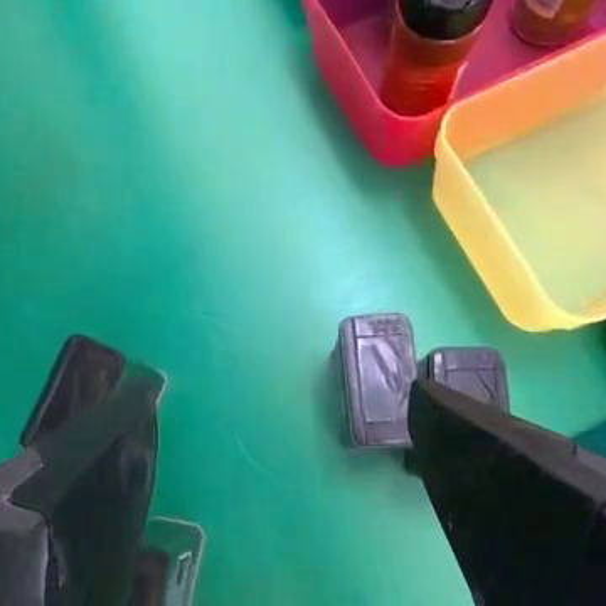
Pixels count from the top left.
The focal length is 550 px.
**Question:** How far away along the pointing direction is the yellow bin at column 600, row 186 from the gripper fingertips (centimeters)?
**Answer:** 23.5 centimeters.

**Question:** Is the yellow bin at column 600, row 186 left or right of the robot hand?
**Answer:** Right.

